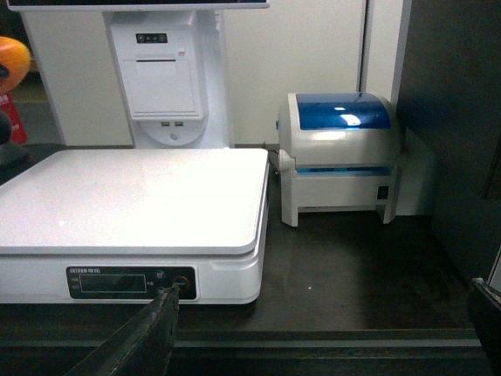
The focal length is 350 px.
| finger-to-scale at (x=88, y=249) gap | 31 cm. |
